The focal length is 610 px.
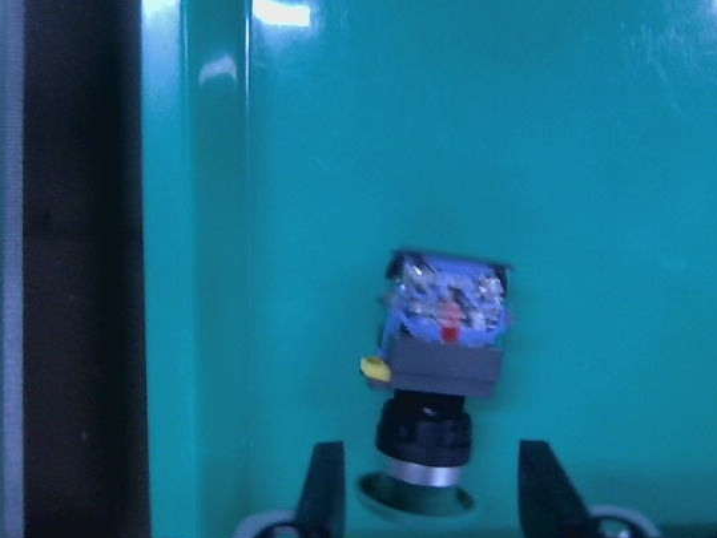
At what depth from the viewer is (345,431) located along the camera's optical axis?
0.208 m

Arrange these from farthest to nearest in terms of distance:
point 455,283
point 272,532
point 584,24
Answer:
1. point 584,24
2. point 455,283
3. point 272,532

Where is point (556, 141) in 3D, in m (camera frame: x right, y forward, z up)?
(0.065, 0.197, 0.042)

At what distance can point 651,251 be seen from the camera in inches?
7.84

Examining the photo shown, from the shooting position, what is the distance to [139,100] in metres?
0.202

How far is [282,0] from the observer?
0.645 ft

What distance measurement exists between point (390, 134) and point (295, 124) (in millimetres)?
31

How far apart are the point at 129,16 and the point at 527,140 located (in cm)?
13.5

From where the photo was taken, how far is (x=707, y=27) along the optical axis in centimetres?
19.2

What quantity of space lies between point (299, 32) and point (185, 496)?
147 millimetres

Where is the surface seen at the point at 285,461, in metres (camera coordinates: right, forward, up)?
(-0.024, 0.210, -0.065)

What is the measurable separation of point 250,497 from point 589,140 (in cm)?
16.4

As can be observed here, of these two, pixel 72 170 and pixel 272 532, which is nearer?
pixel 272 532

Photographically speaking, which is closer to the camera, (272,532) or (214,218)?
(272,532)

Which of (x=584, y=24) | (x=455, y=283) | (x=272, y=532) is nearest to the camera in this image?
(x=272, y=532)

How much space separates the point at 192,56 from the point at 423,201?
8.2 cm

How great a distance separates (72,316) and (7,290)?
2.7 cm

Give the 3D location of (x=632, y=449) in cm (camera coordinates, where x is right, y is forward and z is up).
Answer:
(9.3, 20.5, -6.1)

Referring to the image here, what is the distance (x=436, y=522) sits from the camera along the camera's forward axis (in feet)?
0.584

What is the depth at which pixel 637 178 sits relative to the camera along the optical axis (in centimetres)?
19.7

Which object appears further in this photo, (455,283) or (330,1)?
(330,1)

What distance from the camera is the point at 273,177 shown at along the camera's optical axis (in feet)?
0.663

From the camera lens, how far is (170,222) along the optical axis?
178mm
